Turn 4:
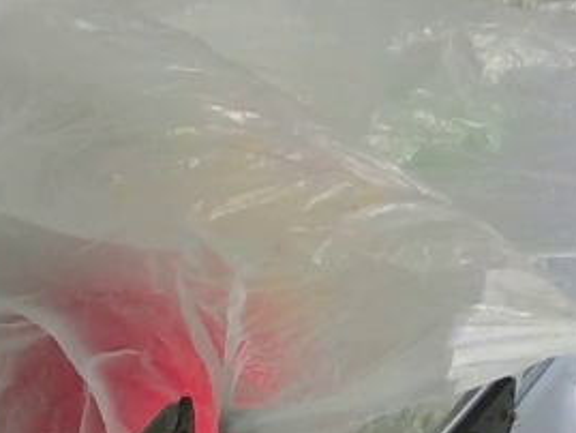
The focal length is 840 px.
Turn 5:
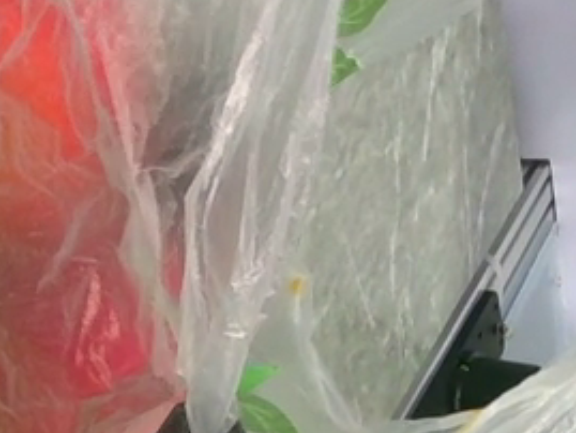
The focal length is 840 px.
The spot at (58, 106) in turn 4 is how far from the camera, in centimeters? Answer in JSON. {"estimate_cm": 23.9}
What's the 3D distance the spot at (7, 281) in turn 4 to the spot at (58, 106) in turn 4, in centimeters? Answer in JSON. {"estimate_cm": 5.2}
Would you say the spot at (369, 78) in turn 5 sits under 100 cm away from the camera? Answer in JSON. {"estimate": true}
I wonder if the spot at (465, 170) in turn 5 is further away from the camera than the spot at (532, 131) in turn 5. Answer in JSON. {"estimate": false}
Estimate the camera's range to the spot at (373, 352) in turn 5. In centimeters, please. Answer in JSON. {"estimate_cm": 56.8}
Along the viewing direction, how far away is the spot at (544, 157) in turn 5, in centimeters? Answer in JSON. {"estimate_cm": 86.5}
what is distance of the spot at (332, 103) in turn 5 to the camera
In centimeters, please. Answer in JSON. {"estimate_cm": 50.7}
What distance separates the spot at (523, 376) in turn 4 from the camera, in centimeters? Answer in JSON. {"estimate_cm": 75.5}
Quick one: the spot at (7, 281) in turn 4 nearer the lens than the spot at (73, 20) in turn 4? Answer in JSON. {"estimate": true}
